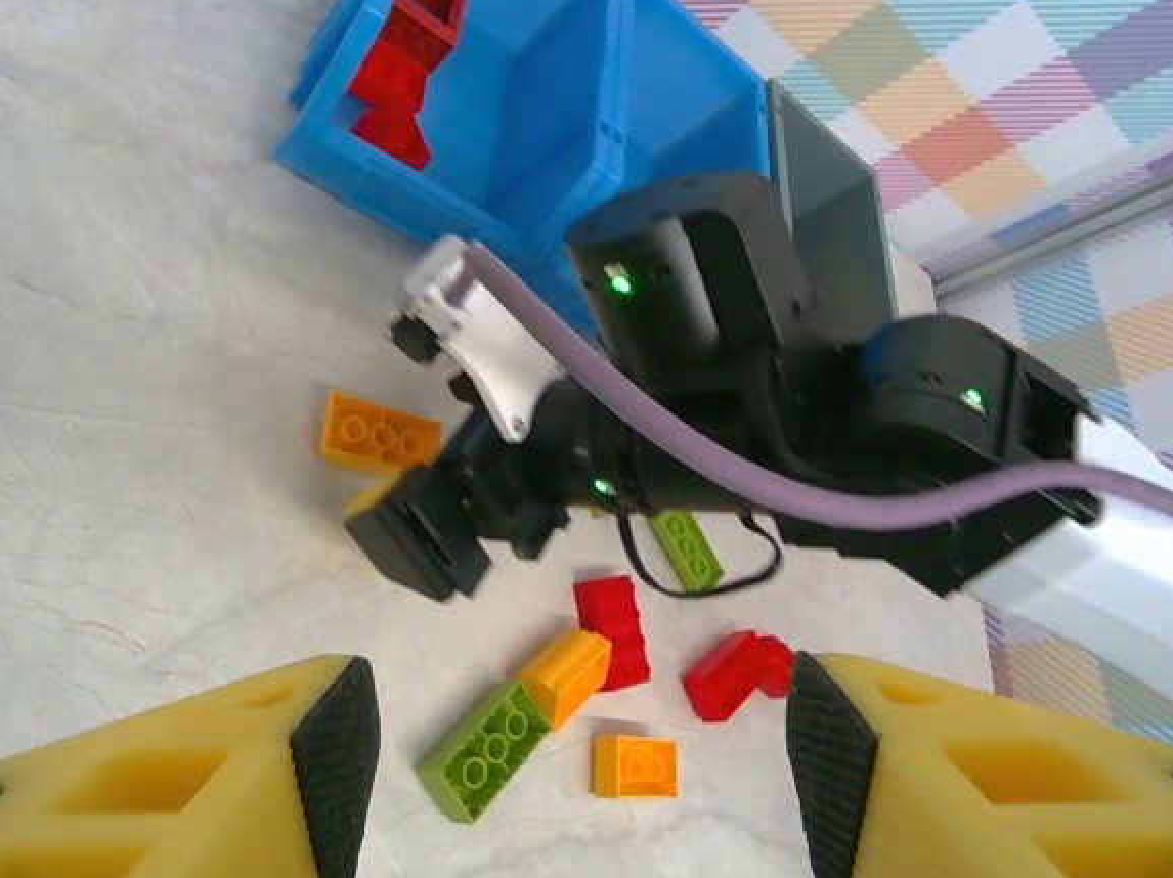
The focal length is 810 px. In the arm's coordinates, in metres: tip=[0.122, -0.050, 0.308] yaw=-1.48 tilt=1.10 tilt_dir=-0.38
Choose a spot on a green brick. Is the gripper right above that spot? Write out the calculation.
Green brick: at (490, 745)
Going straight down, the gripper lands at: (38, 759)
Gap right in the picture ≈ 0.190 m
Gap up in the picture ≈ 0.010 m
Picture right, in the arm's axes = (cos(yaw), sin(yaw)) = (cos(-1.48), sin(-1.48)) = (0.091, -0.996)
Picture up, in the arm's axes = (-sin(yaw), cos(yaw)) = (0.996, 0.091)
Move = gap right × picture right + gap up × picture up = 0.190 × (0.091, -0.996) + 0.010 × (0.996, 0.091) = (0.027, -0.188) m
Goal = tip + move = (0.122, -0.050) + (0.027, -0.188) = (0.149, -0.238) m
Distance to move = √(0.027² + (-0.188)²) = 0.190 m
Lined up (within 0.02 m)? 0.190 ≥ 0.02, so no
